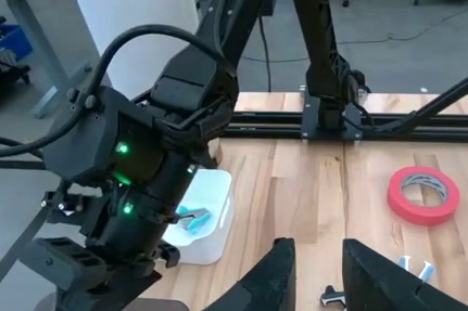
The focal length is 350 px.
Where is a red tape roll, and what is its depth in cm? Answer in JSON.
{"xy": [412, 176], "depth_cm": 63.9}
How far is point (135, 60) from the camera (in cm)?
49.9
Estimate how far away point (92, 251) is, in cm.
29.4
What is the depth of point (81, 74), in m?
2.750
